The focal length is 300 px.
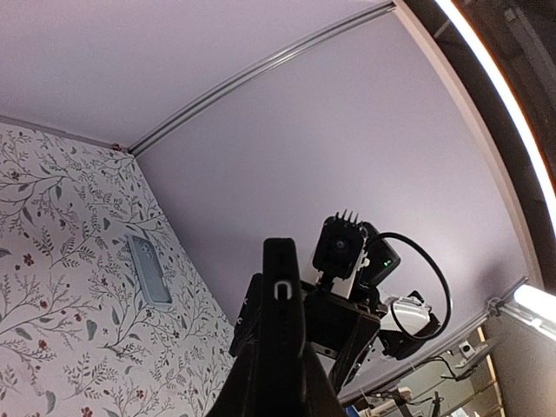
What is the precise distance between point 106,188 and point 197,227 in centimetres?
30.7

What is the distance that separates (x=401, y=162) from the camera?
789 millimetres

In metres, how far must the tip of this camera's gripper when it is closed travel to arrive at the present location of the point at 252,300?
0.14

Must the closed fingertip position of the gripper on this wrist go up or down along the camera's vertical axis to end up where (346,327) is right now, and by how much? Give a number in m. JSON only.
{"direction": "down", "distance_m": 0.058}

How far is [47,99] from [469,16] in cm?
293.9

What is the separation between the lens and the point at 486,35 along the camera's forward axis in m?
1.92

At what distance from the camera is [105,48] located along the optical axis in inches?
15.12

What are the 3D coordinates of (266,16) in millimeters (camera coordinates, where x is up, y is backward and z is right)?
(419, -569, -21)

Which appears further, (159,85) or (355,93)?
(355,93)

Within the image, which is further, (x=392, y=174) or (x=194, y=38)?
(x=392, y=174)

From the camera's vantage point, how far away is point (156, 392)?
0.36 m

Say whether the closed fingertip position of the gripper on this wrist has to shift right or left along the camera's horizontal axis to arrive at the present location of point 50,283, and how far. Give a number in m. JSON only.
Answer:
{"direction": "left", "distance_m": 0.292}

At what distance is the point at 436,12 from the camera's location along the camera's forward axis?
1933 millimetres

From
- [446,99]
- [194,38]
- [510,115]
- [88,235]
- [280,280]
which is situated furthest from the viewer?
[510,115]

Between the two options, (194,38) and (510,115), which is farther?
(510,115)

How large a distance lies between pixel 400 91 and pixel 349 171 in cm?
29.6

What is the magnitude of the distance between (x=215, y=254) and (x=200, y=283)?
98 millimetres

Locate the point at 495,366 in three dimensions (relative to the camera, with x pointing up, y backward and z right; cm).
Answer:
(-253.5, -327.0, 344.6)

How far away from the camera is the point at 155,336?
44.9cm

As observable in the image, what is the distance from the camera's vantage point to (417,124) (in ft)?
2.57

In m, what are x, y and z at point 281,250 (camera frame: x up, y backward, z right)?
(-0.017, -0.108, 0.002)

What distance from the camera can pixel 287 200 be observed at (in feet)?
2.65

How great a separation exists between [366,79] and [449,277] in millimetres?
652

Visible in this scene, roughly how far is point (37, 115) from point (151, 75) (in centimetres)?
24.8

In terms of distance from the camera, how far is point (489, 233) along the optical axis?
778 mm

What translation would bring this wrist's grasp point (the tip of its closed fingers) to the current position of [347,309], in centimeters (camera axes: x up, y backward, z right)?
(-4.0, -15.0, 6.2)

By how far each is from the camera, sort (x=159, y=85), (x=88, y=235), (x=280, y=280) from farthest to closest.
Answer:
(x=159, y=85)
(x=88, y=235)
(x=280, y=280)
